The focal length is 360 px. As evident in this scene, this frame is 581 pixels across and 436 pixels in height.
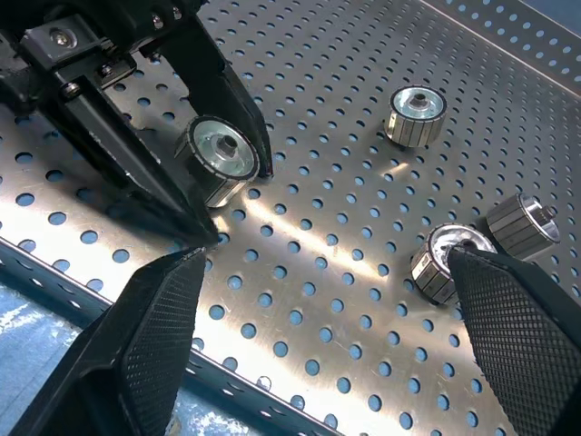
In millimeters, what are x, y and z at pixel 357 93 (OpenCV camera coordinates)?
(56, -96, 279)

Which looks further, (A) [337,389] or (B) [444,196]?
(B) [444,196]

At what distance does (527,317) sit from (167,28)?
14.9 cm

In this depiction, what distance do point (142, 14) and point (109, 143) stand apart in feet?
0.152

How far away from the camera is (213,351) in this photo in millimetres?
149

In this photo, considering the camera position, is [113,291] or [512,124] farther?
[512,124]

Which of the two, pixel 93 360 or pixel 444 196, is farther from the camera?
pixel 444 196

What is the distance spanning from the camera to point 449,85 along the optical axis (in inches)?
12.92

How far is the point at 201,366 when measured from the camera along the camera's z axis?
5.34 inches

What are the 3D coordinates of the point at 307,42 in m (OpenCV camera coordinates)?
(0.019, -0.143, 0.295)

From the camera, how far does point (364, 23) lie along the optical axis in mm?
342

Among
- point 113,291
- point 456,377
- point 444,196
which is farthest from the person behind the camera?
point 444,196

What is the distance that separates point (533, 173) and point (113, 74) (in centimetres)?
31.9

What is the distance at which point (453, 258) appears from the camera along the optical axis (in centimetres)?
10.4

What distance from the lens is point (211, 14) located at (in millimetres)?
272

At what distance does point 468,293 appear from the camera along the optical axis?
95 millimetres

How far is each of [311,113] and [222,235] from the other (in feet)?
0.396

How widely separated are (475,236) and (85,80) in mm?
196

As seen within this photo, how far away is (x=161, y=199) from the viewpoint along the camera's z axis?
13.6cm

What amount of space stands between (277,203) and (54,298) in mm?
113

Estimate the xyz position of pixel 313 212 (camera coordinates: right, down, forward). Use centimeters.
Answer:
(1.7, -0.3, 20.5)

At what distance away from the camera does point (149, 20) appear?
12.9 cm

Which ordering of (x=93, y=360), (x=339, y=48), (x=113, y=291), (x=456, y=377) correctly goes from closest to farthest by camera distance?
(x=93, y=360)
(x=113, y=291)
(x=456, y=377)
(x=339, y=48)
